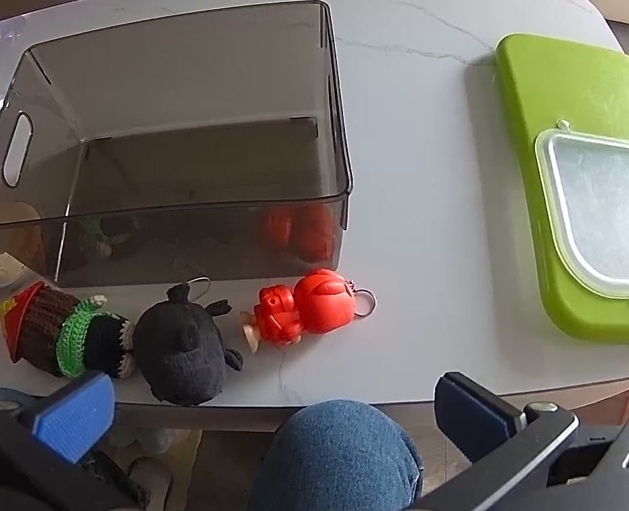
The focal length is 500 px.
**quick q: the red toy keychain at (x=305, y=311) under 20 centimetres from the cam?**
Nope.

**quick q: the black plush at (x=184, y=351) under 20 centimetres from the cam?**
Nope.

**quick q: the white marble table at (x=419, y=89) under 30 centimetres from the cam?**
Nope.

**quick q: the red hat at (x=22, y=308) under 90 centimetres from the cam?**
Yep.

